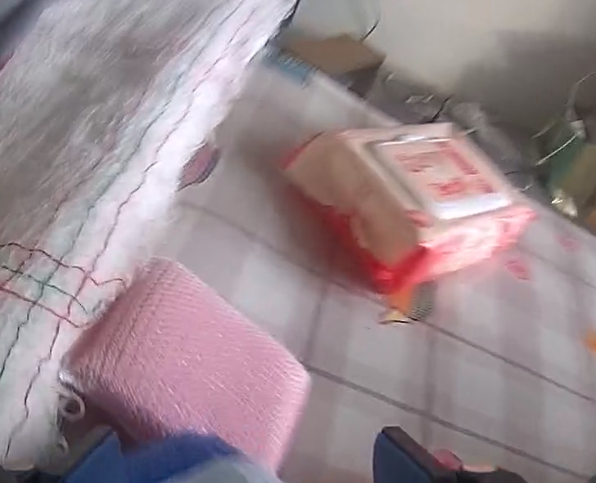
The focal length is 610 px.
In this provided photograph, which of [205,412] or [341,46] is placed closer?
[205,412]

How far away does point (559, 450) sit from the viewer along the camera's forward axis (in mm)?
362

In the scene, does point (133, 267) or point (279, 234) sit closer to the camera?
point (133, 267)

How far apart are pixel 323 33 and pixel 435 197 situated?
1.620 meters

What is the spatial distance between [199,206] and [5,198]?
141 mm

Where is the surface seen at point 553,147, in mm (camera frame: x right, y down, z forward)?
(779, -298, 1752)

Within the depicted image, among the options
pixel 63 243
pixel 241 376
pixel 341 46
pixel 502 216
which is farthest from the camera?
pixel 341 46

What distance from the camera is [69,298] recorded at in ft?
0.739

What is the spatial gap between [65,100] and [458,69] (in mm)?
1755

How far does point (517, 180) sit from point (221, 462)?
66.58 inches

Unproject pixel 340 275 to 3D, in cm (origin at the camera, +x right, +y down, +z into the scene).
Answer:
(2.8, 2.2, 39.5)

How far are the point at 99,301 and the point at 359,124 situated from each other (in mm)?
349

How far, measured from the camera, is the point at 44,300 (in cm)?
21.7

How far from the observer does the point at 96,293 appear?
0.778 ft

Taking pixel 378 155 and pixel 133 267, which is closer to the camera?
pixel 133 267

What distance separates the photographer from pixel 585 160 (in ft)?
5.412

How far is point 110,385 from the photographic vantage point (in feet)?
0.747

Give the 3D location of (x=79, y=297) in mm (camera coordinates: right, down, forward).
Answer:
(-85, 21, 229)

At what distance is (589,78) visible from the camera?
179.0cm

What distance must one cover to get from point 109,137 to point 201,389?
0.141 meters

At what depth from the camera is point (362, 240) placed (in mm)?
386

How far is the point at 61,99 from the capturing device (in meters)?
0.343

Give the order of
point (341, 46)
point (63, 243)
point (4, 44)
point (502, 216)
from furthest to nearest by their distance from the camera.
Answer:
point (341, 46)
point (502, 216)
point (4, 44)
point (63, 243)
